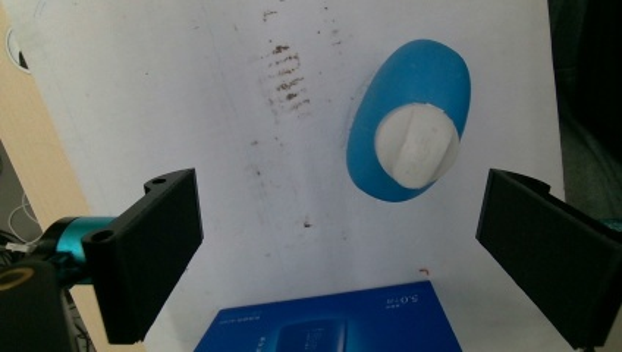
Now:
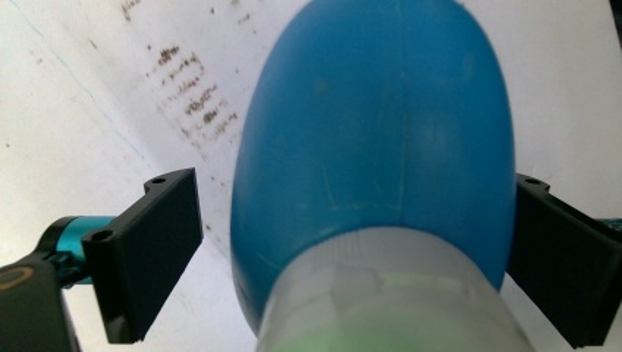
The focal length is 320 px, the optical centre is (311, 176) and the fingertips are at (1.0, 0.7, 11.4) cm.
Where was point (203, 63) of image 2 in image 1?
[300, 61]
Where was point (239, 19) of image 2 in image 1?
[334, 42]
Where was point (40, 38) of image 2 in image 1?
[204, 15]
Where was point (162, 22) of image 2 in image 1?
[285, 29]
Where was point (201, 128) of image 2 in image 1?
[282, 102]
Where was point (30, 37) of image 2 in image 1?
[198, 12]
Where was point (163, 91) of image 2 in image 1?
[267, 70]
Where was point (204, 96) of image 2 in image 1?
[293, 82]
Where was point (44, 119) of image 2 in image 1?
[180, 64]
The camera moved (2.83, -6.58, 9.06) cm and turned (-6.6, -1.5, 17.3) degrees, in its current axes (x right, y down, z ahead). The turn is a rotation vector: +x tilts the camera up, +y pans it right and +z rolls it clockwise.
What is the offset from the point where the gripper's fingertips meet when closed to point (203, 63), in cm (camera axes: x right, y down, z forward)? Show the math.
In image 1: (300, 61)
Lens distortion: small
Corrected for the turn = (300, 61) rotated by (6.6, 1.5, -17.3) degrees = (267, 26)
Disparity in x = 267 - 203 = 64 px
Pixels from centre = 267 - 311 = -44 px
Depth = (focal length × move right - pixels from centre × move ahead) / disparity = (320 × 2.83 - (-44) × 9.06) / 64 = (905.6 - (-398.64)) / 64 = 1304.24 / 64 = 20.4 cm
Right of the camera = (x - centre x) × depth / focal length = (203 - 311) × 20.4 / 320 = -6.9 cm
Down from the camera = (y - centre y) × depth / focal length = (63 - 176) × 20.4 / 320 = -7.2 cm
From the fingertips = (right, down, depth) - fingertips = (-6.9, -7.2, 20.4) - (1.0, 0.7, 11.4) = (-7.9, -7.9, 9.0) cm
Between the fingers? no
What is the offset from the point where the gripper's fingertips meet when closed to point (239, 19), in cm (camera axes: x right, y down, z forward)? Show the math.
In image 1: (334, 42)
Lens distortion: small
Corrected for the turn = (334, 42) rotated by (6.6, 1.5, -17.3) degrees = (295, -5)
Disparity in x = 295 - 239 = 56 px
Pixels from centre = 295 - 311 = -16 px
Depth = (focal length × move right - pixels from centre × move ahead) / disparity = (320 × 2.83 - (-16) × 9.06) / 56 = (905.6 - (-144.96)) / 56 = 1050.56 / 56 = 18.8 cm
Right of the camera = (x - centre x) × depth / focal length = (239 - 311) × 18.8 / 320 = -4.2 cm
Down from the camera = (y - centre y) × depth / focal length = (19 - 176) × 18.8 / 320 = -9.2 cm
From the fingertips = (right, down, depth) - fingertips = (-4.2, -9.2, 18.8) - (1.0, 0.7, 11.4) = (-5.2, -9.9, 7.4) cm
Between the fingers? no
